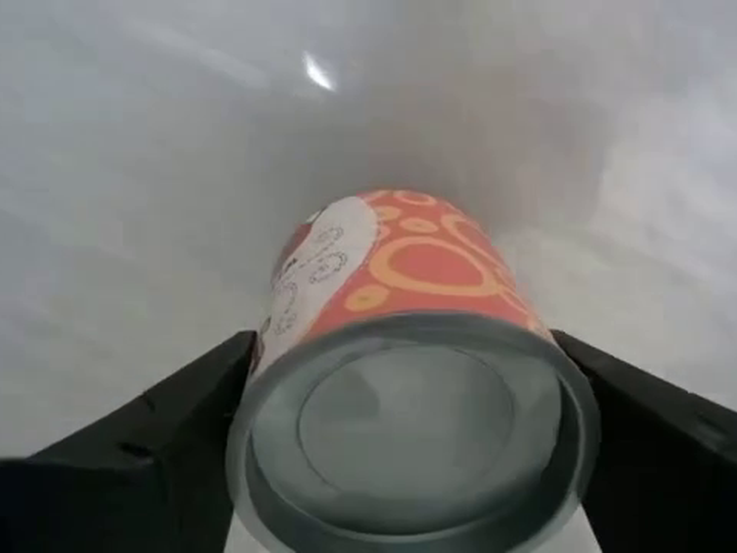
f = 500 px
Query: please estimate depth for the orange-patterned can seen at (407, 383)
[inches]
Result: Approx. 3.3in
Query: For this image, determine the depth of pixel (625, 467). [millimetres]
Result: Approx. 79mm
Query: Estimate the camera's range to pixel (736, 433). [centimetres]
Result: Approx. 6.5cm
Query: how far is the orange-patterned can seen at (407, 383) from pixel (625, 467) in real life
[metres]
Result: Approx. 0.036m
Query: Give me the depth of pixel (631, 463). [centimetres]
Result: Approx. 7.7cm
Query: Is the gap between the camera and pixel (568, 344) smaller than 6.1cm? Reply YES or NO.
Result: NO
